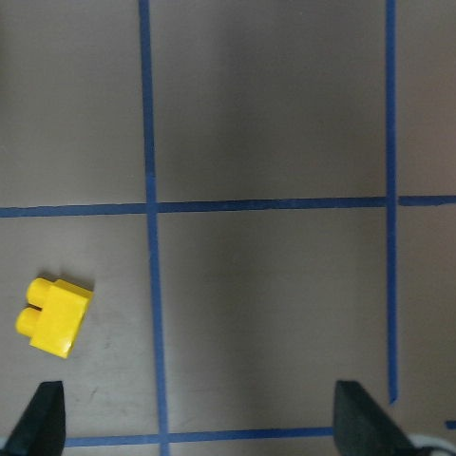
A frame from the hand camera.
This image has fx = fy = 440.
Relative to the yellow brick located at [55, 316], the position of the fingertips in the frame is lower.
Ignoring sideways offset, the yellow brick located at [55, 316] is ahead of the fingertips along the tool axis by 24.8 centimetres.
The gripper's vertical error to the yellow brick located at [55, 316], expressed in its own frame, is 5.3 centimetres down.
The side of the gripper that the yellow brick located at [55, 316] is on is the left.
